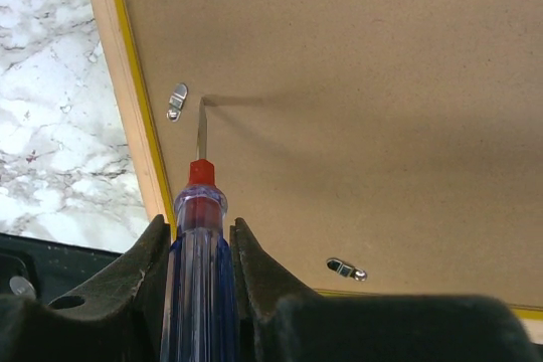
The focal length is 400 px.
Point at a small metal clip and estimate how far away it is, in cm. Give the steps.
Pixel: (177, 99)
Edge pixels: (170, 120), (182, 84)
Apparent size = √((182 - 170)² + (120 - 84)²) = 38 px
Physical size ≈ 2.3 cm
Depth = focal length × physical size / apparent size = 400 × 2.3 / 38 = 24.2 cm
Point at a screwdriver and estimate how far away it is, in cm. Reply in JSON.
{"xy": [199, 339], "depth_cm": 10.1}
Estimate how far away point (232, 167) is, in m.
0.24
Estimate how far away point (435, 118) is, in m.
0.19
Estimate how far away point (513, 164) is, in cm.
18.3
